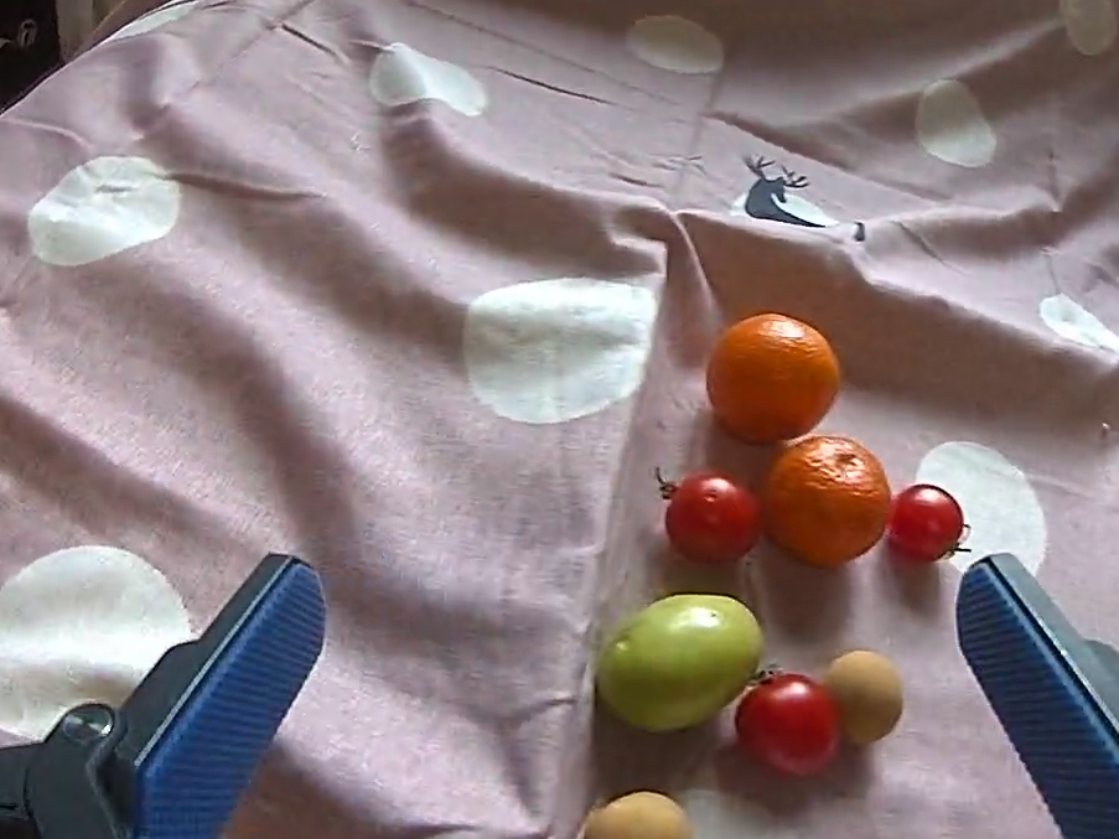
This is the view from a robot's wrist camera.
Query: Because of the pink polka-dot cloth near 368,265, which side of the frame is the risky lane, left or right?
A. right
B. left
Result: B.
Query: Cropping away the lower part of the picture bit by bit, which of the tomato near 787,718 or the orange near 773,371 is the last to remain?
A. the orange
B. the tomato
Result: A.
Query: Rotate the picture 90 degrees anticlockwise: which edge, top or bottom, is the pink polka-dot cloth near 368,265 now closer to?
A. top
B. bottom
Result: B.
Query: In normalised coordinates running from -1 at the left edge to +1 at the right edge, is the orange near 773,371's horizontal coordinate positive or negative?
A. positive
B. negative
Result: A.
